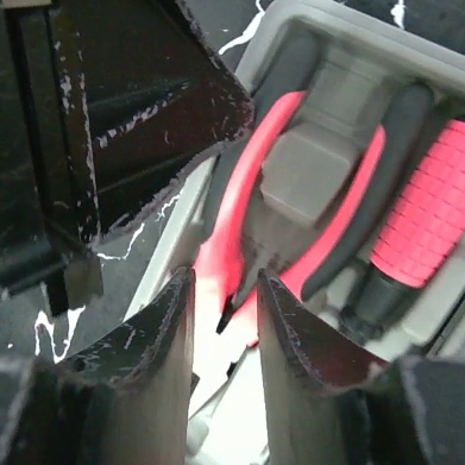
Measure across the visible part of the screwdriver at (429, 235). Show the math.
True size ≈ 2.2 cm
Edges: (392, 212), (451, 249)
Size in pixels = √((451 − 392)² + (249 − 212)²) = 70 px
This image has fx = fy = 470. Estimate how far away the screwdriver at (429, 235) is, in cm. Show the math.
Distance = focal length × true size ÷ size in pixels = 470 × 2.2 ÷ 70 = 14.8 cm
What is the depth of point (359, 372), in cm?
7.0
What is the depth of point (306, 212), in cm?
16.5
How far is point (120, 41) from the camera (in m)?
0.099
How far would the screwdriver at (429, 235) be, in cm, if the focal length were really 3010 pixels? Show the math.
Distance = focal length × true size ÷ size in pixels = 3010 × 2.2 ÷ 70 = 94.6 cm
